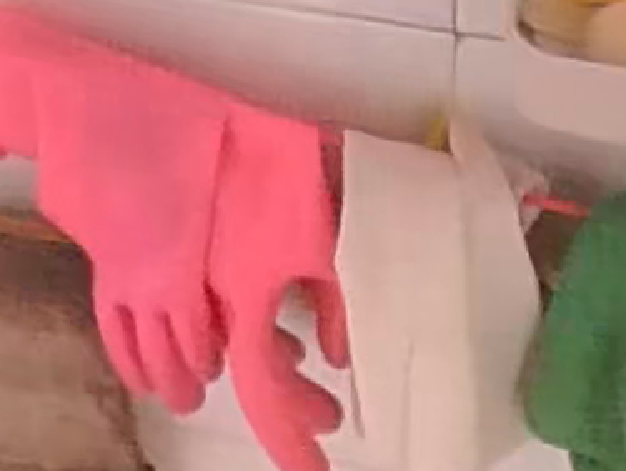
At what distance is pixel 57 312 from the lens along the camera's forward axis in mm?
654

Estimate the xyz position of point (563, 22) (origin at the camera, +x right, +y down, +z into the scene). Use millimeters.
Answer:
(80, -68, 379)

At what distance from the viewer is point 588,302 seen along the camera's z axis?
47.6 centimetres

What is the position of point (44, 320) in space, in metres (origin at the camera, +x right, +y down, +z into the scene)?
(-0.143, 0.045, 0.659)

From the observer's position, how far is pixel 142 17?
486 millimetres

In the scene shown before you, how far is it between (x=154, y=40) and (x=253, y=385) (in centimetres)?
15.7

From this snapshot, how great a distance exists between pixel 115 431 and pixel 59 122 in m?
0.251

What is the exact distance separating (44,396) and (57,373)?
2.8cm

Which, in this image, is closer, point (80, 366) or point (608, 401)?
point (608, 401)

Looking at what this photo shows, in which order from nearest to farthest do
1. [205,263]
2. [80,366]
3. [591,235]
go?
[591,235], [205,263], [80,366]

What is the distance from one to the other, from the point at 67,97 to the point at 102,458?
28.4cm

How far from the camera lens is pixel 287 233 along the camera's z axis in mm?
500

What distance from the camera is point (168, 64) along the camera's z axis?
1.602ft

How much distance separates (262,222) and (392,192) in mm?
69

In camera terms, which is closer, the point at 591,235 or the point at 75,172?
the point at 591,235

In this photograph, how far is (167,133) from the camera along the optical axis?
0.498m

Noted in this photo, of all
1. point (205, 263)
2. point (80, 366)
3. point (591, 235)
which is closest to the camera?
point (591, 235)

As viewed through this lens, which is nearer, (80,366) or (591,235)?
(591,235)

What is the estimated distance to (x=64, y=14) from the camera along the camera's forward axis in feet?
1.606

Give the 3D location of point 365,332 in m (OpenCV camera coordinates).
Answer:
(0.021, 0.038, 0.485)

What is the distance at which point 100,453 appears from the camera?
71.1 cm

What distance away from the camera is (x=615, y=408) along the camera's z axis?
1.607 feet

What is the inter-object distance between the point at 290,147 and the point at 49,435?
30.9 cm
